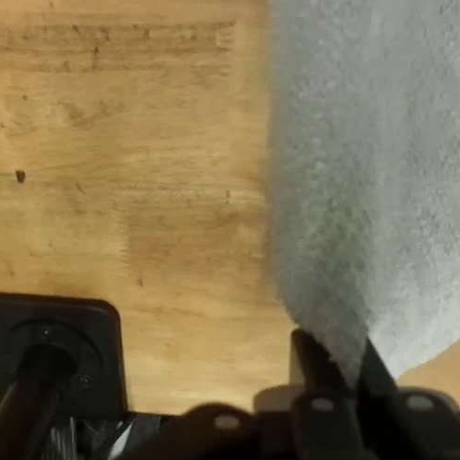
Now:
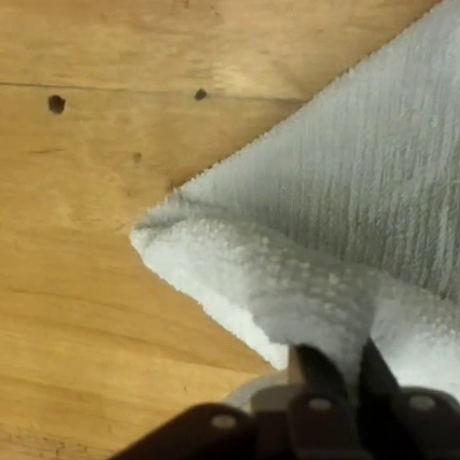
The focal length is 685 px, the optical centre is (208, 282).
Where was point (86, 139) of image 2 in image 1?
out of view
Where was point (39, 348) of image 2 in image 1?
out of view
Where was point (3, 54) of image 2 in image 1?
out of view
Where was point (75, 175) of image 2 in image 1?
out of view
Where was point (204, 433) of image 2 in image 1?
on the gripper
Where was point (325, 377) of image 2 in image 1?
on the gripper
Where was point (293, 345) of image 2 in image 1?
on the gripper
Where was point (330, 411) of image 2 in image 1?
on the gripper
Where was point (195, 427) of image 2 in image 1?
on the gripper
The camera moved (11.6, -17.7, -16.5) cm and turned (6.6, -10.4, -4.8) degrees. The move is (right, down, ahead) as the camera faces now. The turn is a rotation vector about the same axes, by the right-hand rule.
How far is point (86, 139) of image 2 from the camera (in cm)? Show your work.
In image 1: out of view, so can't triangulate
Depth ≈ 35.0 cm
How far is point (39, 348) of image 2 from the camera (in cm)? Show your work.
In image 1: out of view, so can't triangulate
Depth ≈ 42.6 cm
